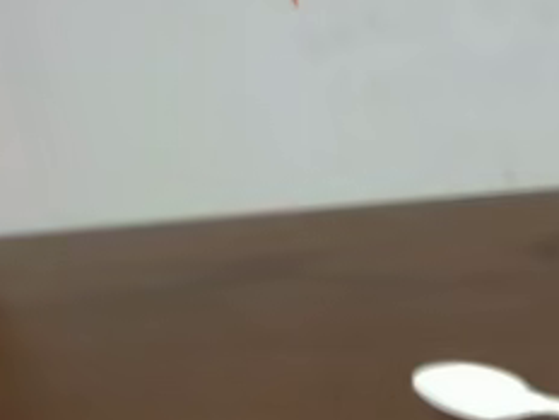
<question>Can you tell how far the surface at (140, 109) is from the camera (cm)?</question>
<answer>About 66.9 cm from the camera.</answer>
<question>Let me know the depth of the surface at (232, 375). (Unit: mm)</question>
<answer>It's 462 mm away.</answer>
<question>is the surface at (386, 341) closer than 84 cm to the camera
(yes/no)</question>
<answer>Yes</answer>
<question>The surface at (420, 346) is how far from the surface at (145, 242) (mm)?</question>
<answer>Around 312 mm.</answer>
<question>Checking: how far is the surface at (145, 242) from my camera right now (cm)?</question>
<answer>That's 68.3 cm.</answer>
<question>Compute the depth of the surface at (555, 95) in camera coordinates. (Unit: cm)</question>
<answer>Depth: 55.2 cm.</answer>
